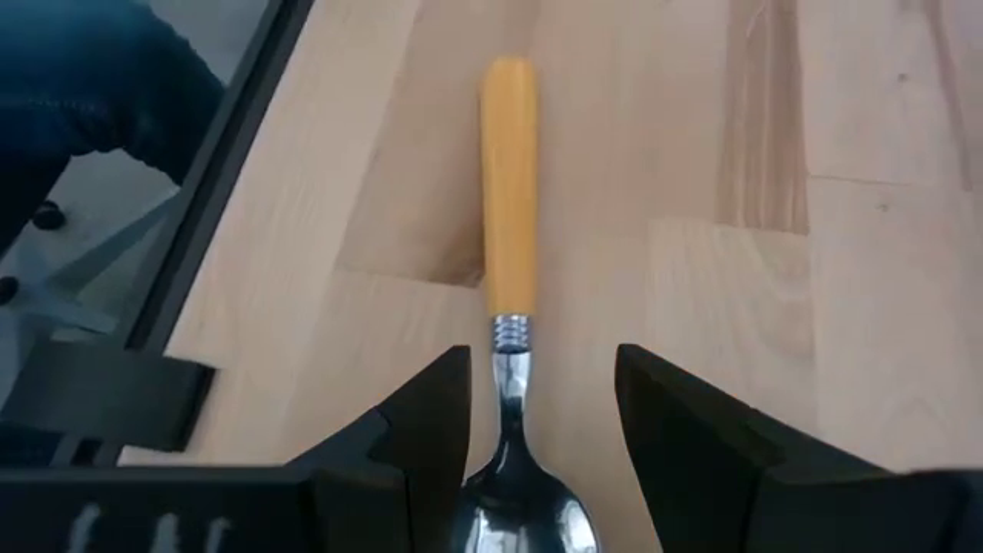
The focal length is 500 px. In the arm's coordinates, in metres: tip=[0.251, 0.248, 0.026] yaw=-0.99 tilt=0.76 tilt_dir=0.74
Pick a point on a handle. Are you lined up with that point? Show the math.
Handle: at (510, 109)
Going straight down, the gripper lands at: (547, 387)
Error right in the picture ≈ -0.008 m
Error up in the picture ≈ 0.088 m
Picture right, in the arm's axes = (cos(yaw), sin(yaw)) = (cos(-0.99), sin(-0.99)) = (0.549, -0.836)
Picture up, in the arm's axes = (-sin(yaw), cos(yaw)) = (0.836, 0.549)
Move = error right * picture right + error up * picture up = -0.008 * (0.549, -0.836) + 0.088 * (0.836, 0.549) = (0.069, 0.055) m
New position = tip + move = (0.251, 0.248) + (0.069, 0.055) = (0.320, 0.303) m
Distance to move = sqrt(0.069^2 + 0.055^2) = 0.088 m
Lined up (within 0.02 m)? 0.088 >= 0.02, so no
